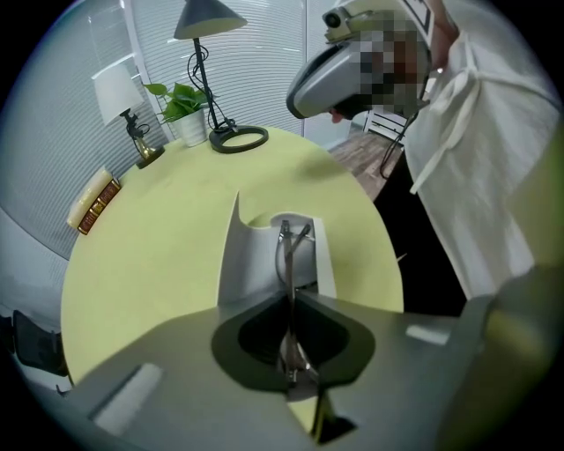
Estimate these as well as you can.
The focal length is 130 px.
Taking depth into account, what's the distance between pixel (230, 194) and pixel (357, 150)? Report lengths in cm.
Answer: About 233.6 centimeters.
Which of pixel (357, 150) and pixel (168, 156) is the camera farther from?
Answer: Pixel (357, 150).
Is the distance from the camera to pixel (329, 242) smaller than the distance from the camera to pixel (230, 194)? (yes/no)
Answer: Yes.
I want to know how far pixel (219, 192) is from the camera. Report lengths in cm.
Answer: About 20.3 centimeters.
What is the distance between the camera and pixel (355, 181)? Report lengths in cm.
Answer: About 21.1 centimeters.
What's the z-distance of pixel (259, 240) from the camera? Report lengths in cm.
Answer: About 14.8 centimeters.
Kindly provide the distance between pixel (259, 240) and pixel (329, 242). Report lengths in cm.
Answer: About 7.9 centimeters.
